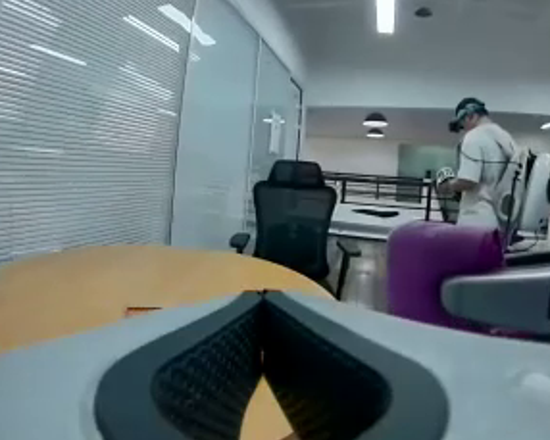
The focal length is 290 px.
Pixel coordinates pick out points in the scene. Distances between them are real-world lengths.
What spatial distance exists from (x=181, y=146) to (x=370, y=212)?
171.2 cm

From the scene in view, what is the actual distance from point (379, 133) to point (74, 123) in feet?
17.01

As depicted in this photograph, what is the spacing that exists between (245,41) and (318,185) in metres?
1.48

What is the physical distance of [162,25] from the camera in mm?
1279

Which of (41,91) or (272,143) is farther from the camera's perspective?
(272,143)

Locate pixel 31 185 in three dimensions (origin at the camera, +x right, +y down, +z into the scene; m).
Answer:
(-0.881, -0.083, 0.869)

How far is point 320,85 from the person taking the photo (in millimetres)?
4188

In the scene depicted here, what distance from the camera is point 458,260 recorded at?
0.16 meters

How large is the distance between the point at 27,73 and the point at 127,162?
2.033ft

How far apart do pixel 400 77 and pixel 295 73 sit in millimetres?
1703

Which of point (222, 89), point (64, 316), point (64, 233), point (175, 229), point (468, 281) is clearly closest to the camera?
point (468, 281)

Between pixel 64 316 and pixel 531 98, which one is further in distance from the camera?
pixel 531 98

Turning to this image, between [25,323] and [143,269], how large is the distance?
440mm

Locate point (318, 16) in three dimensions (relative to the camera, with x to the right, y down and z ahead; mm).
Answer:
(648, -2881, 3454)

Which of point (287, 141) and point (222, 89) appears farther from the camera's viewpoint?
point (287, 141)

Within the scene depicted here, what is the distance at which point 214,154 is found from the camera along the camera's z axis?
6.733 ft

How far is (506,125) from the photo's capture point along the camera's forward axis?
483.0 centimetres

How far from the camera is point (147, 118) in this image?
1.36 metres

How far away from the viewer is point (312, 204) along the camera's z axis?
1803 millimetres

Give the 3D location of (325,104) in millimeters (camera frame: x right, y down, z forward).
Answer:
(813, -1781, 4240)

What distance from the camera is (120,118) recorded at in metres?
1.19

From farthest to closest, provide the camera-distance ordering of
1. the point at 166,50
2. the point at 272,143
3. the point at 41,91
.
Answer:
the point at 272,143
the point at 166,50
the point at 41,91

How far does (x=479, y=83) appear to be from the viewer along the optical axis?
3564 mm
